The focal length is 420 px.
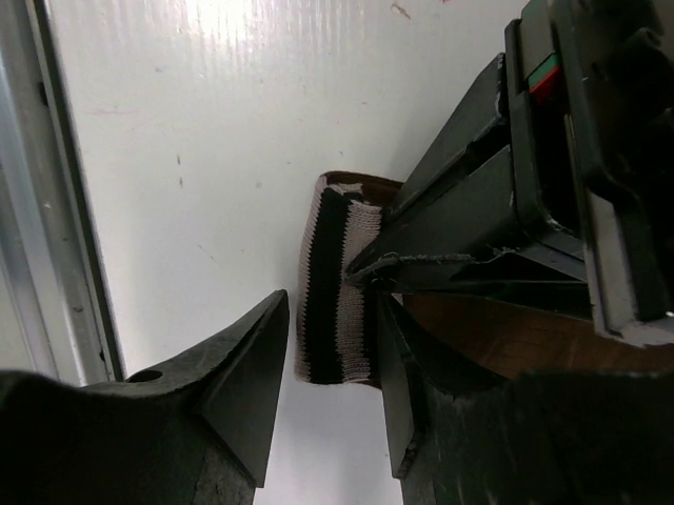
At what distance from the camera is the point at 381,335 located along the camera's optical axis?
0.419 feet

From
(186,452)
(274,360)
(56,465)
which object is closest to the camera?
(56,465)

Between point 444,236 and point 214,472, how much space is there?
0.216ft

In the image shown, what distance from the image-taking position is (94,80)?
13.4 centimetres

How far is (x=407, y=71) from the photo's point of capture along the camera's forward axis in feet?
0.447

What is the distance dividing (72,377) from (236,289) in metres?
0.080

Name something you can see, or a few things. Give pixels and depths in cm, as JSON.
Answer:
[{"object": "striped cuff", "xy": [335, 242], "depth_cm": 14.0}]

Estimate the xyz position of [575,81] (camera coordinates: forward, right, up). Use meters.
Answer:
(0.069, 0.039, 0.029)

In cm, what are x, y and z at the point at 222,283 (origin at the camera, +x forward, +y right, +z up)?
(15.9, -4.7, -1.3)

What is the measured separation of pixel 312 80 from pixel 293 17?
2.0 cm

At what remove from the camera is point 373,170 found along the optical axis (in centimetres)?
14.7

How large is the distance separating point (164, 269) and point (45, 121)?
2.48 inches

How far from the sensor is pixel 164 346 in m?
0.167

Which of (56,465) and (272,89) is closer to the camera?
(56,465)

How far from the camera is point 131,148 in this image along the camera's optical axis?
5.57 inches

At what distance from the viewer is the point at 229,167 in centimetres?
14.5

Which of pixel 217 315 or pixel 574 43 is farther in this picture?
pixel 217 315

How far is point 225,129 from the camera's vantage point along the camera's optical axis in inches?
5.53
